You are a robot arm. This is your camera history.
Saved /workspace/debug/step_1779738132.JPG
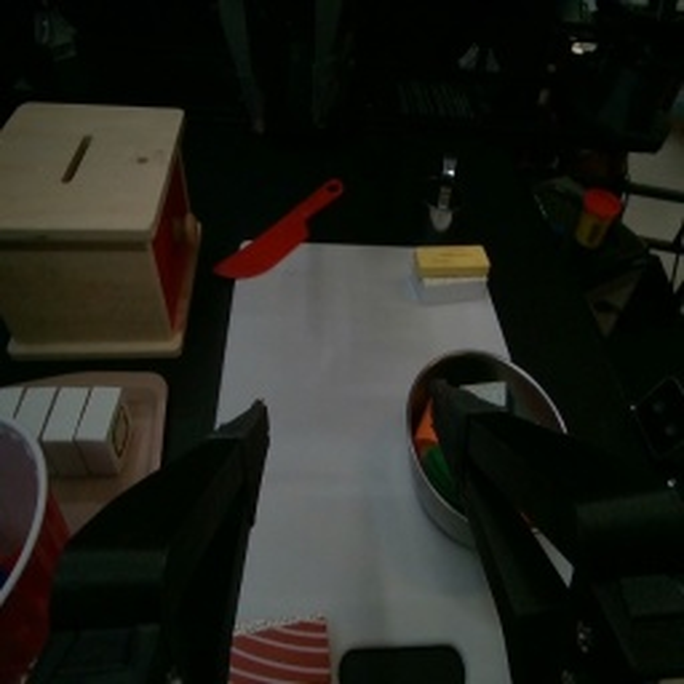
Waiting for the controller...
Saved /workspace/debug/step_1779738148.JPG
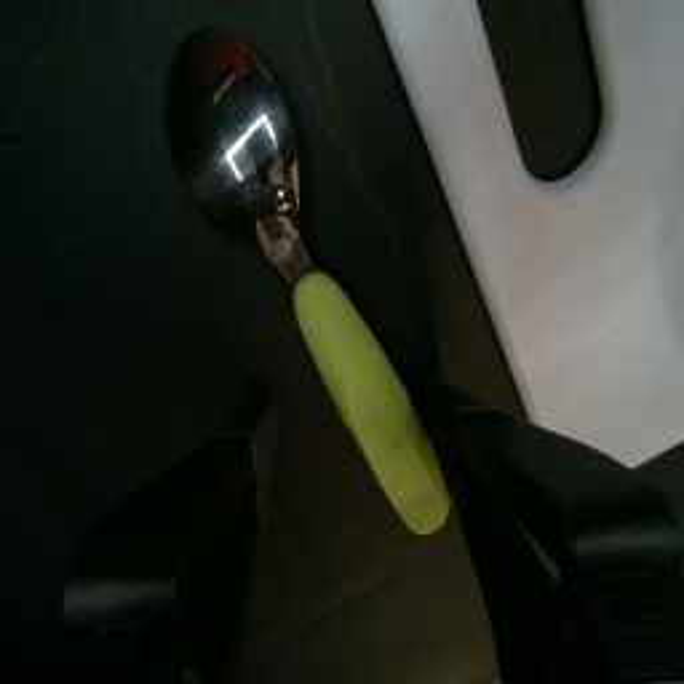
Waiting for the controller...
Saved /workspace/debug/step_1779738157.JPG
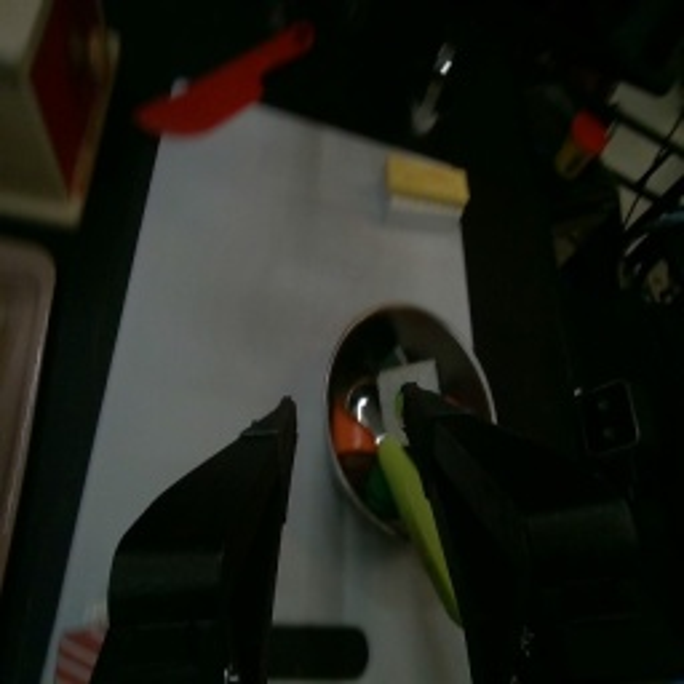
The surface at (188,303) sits thirty centimetres from the camera.
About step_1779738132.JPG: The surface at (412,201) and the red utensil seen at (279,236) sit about eighteen centimetres from each other.
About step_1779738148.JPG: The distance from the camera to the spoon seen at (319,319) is twelve centimetres.
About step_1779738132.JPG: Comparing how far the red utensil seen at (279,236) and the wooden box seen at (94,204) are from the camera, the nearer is the wooden box.
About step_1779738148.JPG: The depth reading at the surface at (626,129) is eleven centimetres.
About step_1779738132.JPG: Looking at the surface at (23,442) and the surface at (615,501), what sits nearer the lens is the surface at (615,501).
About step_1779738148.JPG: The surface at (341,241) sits twelve centimetres from the camera.
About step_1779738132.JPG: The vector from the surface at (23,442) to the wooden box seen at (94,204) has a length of fifteen centimetres.
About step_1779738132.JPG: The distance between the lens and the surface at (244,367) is thirty-seven centimetres.
